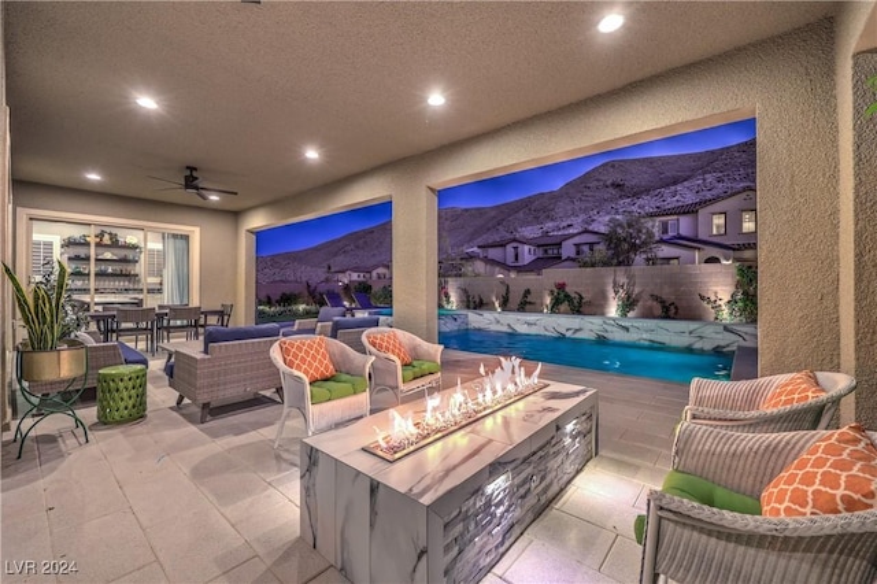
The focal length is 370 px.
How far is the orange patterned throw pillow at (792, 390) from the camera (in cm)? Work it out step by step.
Edges: (760, 407), (824, 390)
Physical size ≈ 34.1 cm
Size in the image = √((824 - 760)² + (407 - 390)²) = 66 px
Distance = focal length · physical size / size in the image = 370 · 34.1 / 66 = 191.2 cm
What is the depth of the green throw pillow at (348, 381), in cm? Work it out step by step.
Edges: (326, 379), (368, 387)
Physical size ≈ 36.0 cm
Size in the image = √((368 - 326)² + (387 - 379)²) = 43 px
Distance = focal length · physical size / size in the image = 370 · 36.0 / 43 = 309.8 cm
